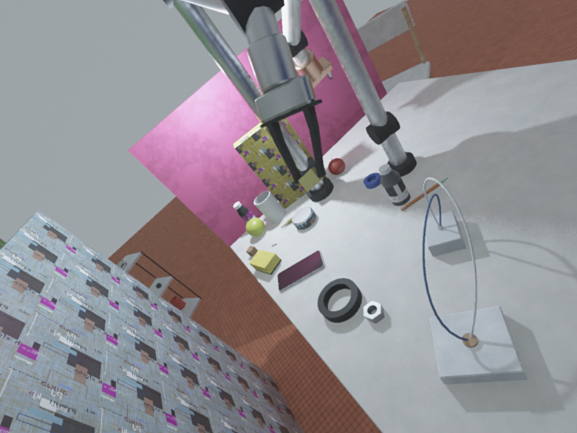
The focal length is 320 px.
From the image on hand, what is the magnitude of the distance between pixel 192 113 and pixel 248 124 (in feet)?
0.76

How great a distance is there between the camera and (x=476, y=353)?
512mm

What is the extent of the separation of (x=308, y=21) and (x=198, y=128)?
64.7 centimetres

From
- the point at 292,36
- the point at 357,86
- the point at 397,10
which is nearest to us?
the point at 357,86

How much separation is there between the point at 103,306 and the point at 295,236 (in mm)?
598

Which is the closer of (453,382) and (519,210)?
(453,382)

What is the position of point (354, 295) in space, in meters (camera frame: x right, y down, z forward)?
(0.155, 0.184, 0.741)

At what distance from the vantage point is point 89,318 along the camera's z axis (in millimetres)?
761

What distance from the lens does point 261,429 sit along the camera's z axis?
40.52 inches

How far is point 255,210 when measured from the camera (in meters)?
1.46

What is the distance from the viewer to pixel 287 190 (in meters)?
1.23

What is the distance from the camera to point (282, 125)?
3.346 ft

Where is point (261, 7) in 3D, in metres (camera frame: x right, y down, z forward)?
(-0.043, -0.338, 0.514)

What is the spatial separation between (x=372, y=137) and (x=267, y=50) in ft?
1.68

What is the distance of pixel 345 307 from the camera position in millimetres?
734

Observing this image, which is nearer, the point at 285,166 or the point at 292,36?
the point at 292,36

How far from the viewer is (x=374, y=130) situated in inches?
35.40

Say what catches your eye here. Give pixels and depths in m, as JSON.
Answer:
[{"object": "phone", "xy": [300, 270], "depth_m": 0.941}, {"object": "bottle", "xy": [244, 212], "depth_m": 1.257}, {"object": "nut", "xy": [376, 315], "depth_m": 0.675}]
